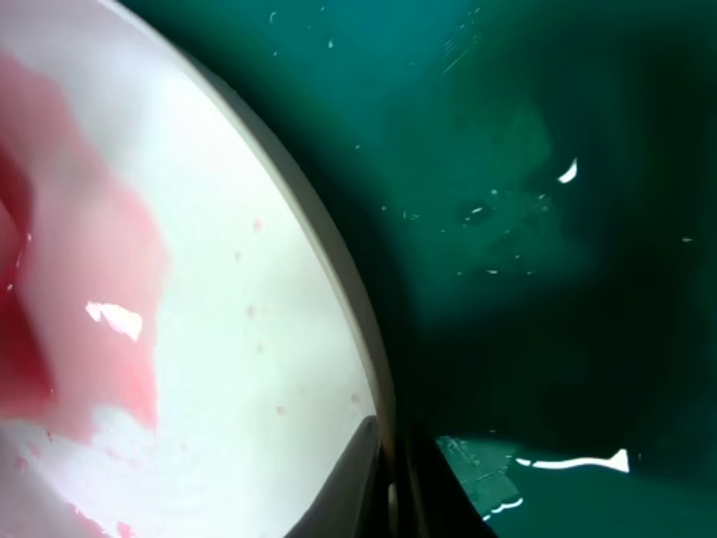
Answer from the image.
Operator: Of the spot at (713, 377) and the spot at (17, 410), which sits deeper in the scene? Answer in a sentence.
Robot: The spot at (17, 410) is the more distant one.
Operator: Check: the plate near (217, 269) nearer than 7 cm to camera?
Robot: No.
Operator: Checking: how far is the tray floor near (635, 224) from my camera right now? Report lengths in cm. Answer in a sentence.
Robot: I'd estimate 7.6 cm.
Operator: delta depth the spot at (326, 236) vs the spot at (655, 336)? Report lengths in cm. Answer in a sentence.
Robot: The spot at (326, 236) is 2.1 cm farther back.
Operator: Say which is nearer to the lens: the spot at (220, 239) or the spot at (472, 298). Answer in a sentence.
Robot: The nearer one is the spot at (472, 298).
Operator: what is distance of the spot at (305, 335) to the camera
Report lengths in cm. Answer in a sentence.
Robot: It's about 11.1 cm away.
